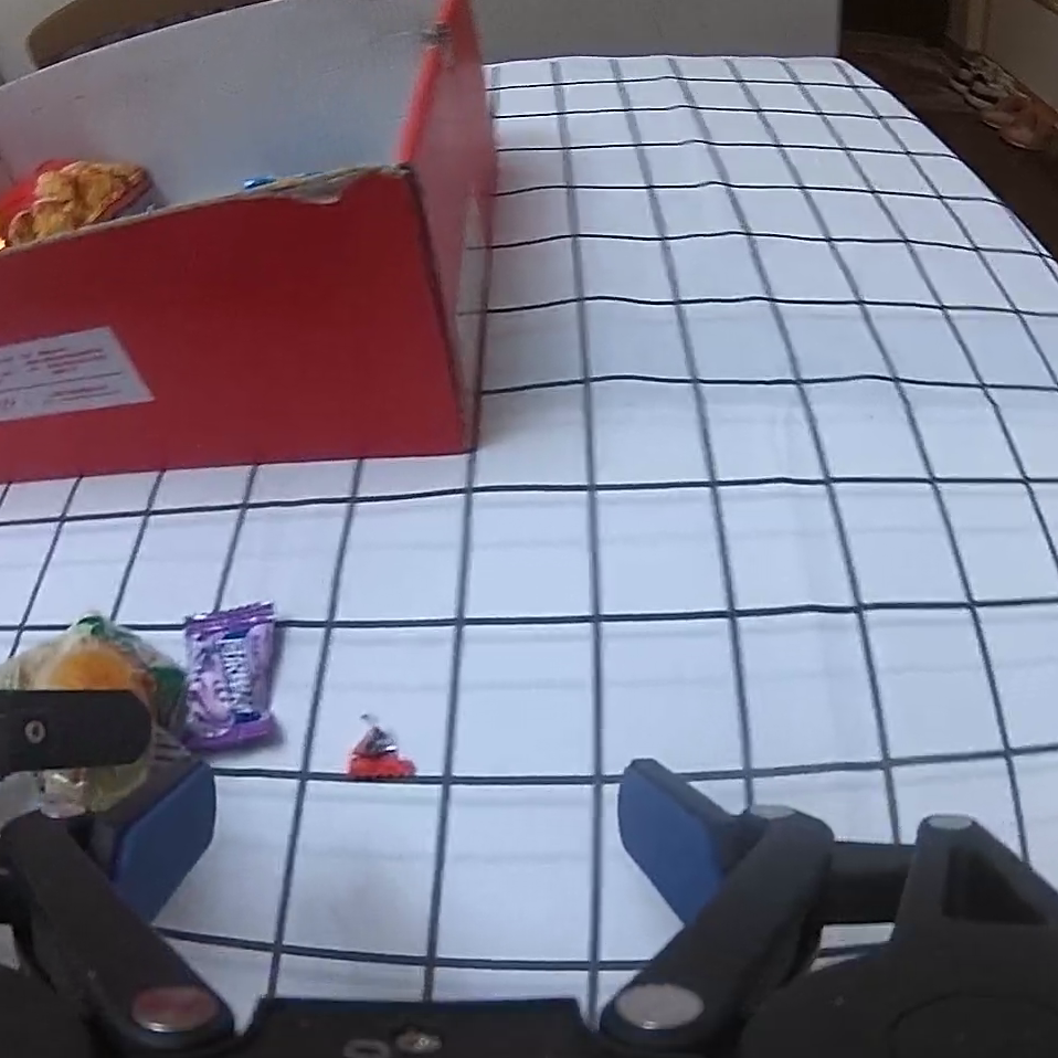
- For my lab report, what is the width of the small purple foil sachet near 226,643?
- 2.5 cm
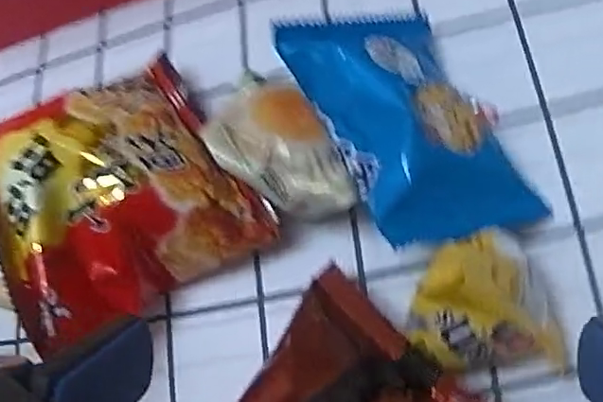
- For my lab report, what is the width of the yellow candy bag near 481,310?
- 4.1 cm
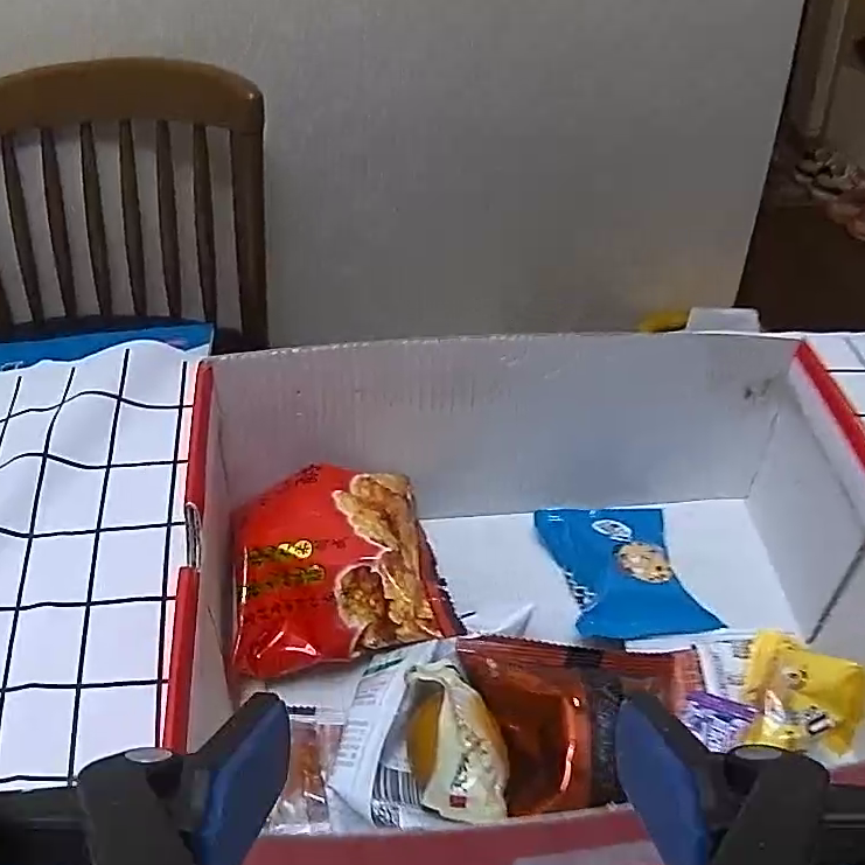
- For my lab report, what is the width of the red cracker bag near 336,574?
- 8.3 cm
